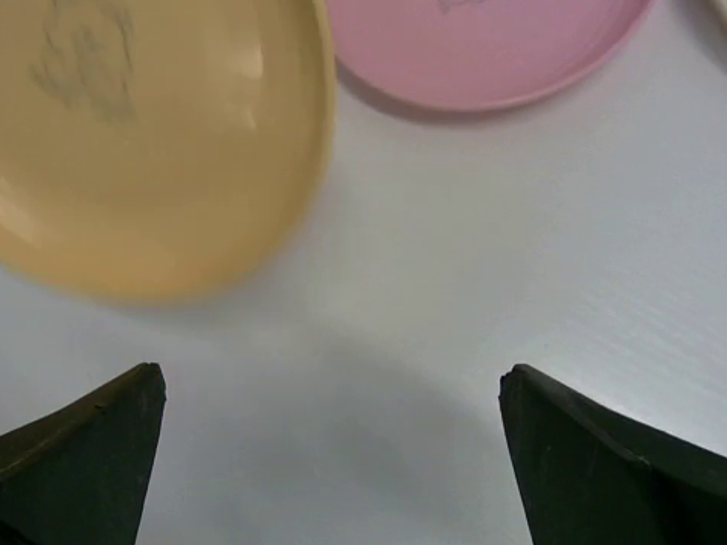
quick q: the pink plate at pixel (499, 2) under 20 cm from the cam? No
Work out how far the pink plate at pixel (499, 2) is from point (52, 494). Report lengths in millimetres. It comes to 350 mm.
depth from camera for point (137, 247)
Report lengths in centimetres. Maybe 24.2 cm.
